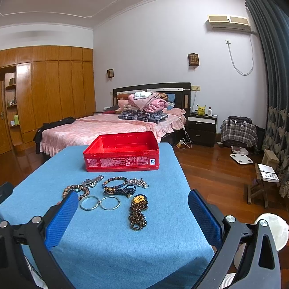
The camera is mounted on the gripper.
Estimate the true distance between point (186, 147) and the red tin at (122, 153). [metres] 1.78 m
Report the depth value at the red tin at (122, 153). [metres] 0.41 m
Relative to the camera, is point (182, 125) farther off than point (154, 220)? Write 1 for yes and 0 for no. 1
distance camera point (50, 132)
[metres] 1.38 m
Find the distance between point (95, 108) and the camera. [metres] 3.89 m
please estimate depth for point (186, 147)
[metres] 2.03 m
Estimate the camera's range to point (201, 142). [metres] 2.09 m
